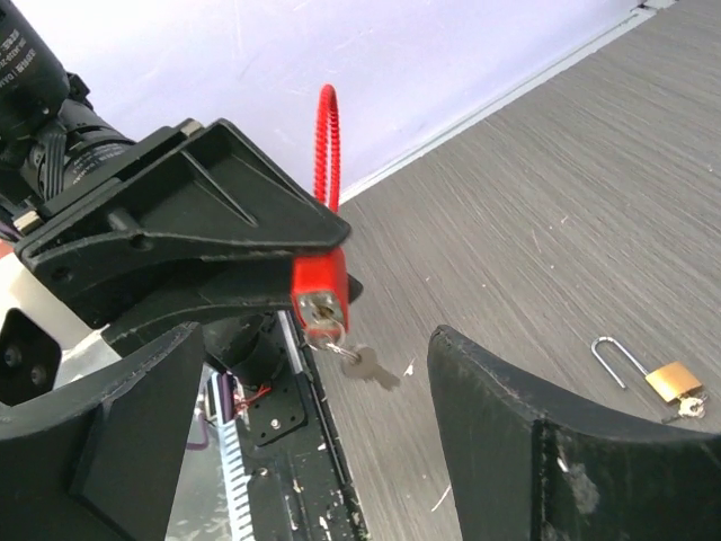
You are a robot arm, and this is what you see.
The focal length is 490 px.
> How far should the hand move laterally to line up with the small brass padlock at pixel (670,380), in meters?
Right 0.287 meters.
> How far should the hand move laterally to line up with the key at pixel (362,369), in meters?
Right 0.048 meters.
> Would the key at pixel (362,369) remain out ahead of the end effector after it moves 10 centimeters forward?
Yes.
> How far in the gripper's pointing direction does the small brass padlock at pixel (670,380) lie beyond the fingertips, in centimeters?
10.4 centimeters.
